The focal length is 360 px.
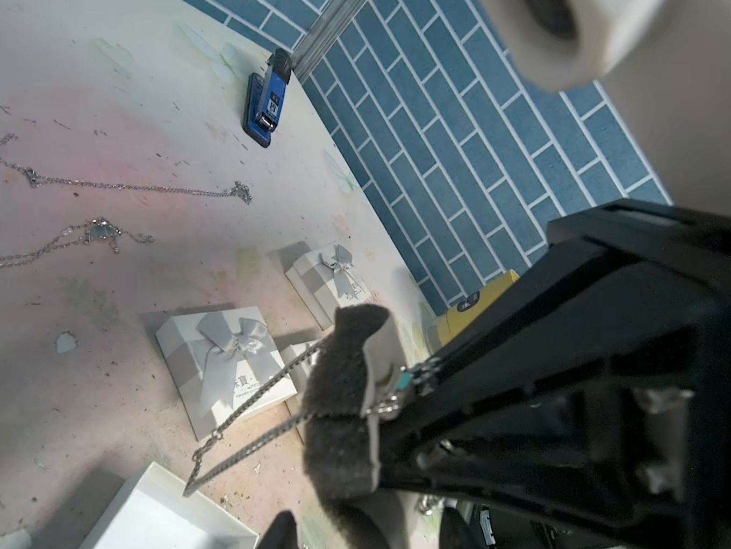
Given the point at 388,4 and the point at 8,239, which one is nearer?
the point at 8,239

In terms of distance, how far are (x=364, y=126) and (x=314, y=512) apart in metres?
0.64

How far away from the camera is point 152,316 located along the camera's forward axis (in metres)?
0.24

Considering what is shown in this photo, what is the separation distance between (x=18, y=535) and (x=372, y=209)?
1.939 ft

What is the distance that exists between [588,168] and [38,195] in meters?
0.67

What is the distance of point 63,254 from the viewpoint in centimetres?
22.4

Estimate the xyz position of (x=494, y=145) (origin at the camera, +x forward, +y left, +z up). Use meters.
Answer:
(0.642, -0.222, 0.204)

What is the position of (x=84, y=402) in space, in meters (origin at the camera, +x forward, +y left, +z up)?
(0.191, 0.152, -0.065)

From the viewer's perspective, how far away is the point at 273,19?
0.65 meters

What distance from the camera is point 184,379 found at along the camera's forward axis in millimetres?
228

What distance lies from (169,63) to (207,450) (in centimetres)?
38.6

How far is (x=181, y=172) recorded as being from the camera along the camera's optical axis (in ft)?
1.11

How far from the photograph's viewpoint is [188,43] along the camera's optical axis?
0.47 meters

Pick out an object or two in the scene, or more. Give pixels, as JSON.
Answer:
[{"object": "foam insert", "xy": [342, 409]}]

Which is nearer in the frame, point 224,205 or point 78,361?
point 78,361

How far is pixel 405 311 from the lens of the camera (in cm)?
56.7

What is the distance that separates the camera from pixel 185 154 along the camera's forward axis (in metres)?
0.35

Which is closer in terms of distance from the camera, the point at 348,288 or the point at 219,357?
the point at 219,357
